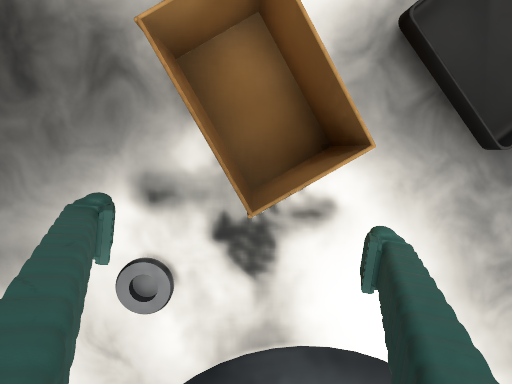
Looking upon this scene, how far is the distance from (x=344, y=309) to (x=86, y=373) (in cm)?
27.4

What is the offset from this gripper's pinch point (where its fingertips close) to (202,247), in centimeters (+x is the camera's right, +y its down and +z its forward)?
(-4.1, 1.9, 8.2)

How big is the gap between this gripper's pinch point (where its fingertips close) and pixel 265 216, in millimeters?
85

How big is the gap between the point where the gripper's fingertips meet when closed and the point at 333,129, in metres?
0.124

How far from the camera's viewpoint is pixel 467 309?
1.317 feet

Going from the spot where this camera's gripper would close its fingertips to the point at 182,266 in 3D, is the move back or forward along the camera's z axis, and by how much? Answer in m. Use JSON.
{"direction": "forward", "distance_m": 0.083}

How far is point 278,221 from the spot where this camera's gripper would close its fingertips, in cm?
9.0

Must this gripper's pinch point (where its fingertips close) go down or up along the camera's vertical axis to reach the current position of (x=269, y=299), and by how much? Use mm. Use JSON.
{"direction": "down", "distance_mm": 74}

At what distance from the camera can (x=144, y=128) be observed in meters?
0.367

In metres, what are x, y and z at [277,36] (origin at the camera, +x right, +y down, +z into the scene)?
(0.019, -0.139, 0.340)

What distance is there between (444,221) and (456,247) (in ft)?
0.101

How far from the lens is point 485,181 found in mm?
387

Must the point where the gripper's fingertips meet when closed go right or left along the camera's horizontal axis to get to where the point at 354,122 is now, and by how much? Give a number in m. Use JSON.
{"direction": "right", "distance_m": 0.081}

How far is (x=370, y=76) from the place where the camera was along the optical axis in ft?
1.215

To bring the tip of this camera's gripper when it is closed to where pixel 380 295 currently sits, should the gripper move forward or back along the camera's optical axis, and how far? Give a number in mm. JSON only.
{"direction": "back", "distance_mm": 66}

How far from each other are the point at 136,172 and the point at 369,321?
0.927 ft

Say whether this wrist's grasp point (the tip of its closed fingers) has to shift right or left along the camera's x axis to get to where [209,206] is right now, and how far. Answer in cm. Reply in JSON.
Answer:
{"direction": "left", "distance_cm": 3.4}

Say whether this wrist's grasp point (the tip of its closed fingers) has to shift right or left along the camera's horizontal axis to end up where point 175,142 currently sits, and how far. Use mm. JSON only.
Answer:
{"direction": "left", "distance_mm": 66}

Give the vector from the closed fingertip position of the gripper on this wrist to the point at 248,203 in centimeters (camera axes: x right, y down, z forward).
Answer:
(0.7, -2.9, -3.4)

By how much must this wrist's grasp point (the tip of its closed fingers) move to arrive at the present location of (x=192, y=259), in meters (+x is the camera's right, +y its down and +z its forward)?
(-0.052, 0.031, 0.083)
